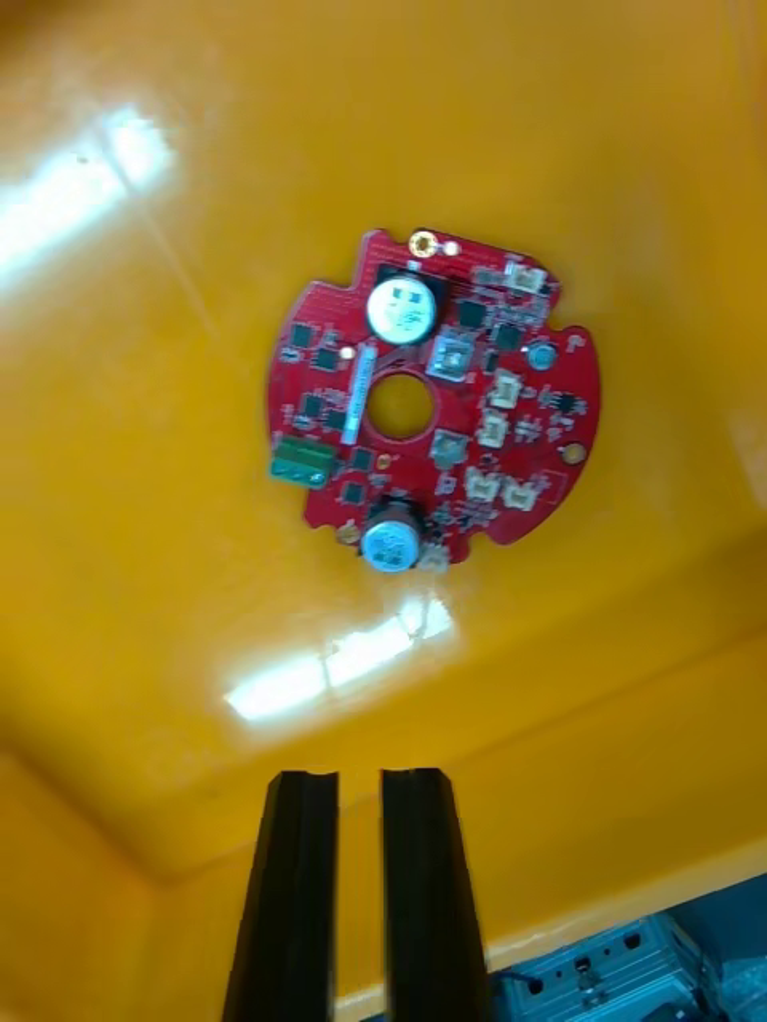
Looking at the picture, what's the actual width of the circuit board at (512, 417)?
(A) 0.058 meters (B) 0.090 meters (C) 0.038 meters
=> (B)
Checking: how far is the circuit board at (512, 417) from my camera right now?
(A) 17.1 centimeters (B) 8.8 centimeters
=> (A)
